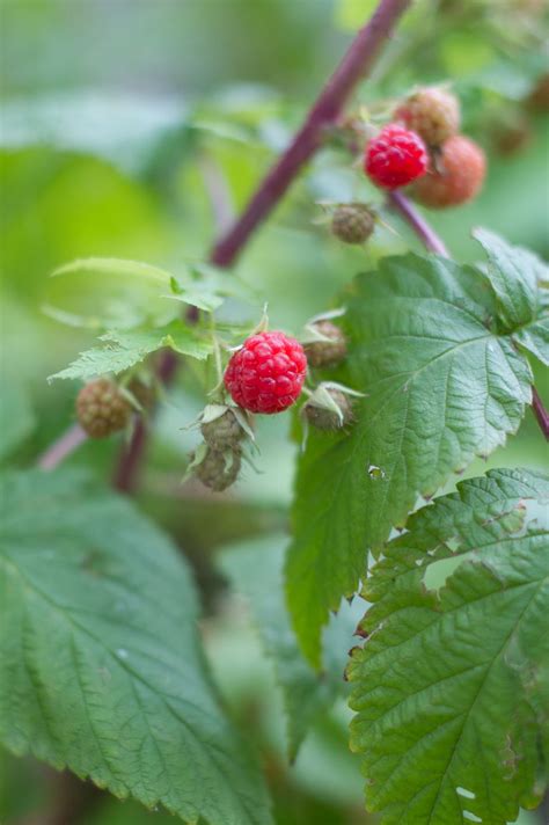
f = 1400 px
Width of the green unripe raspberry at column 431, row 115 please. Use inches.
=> 0.5 inches
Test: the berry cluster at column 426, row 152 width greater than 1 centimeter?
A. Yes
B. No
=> A.
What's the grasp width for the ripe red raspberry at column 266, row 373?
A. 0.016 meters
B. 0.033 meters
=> A.
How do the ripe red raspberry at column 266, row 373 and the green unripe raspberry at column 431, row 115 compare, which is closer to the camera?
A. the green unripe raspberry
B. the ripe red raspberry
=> B.
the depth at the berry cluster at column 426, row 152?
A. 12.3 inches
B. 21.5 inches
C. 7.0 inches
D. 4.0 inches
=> A.
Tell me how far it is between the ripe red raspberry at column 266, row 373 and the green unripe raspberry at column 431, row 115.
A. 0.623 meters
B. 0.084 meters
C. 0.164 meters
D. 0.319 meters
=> B.
